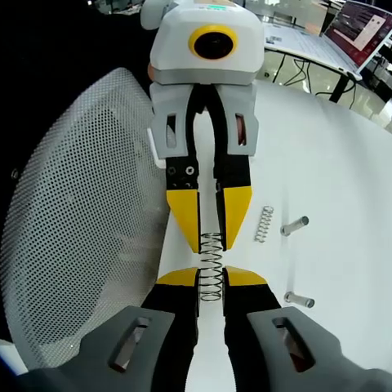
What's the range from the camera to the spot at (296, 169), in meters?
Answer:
approximately 0.265 meters
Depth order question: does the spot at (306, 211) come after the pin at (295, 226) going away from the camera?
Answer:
yes
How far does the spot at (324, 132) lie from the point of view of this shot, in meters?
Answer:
approximately 0.305 meters
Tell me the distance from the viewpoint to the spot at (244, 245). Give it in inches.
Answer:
approximately 8.7 inches
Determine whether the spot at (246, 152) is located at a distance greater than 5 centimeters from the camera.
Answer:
yes
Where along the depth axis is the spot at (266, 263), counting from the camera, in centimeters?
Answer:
approximately 20.9 centimeters
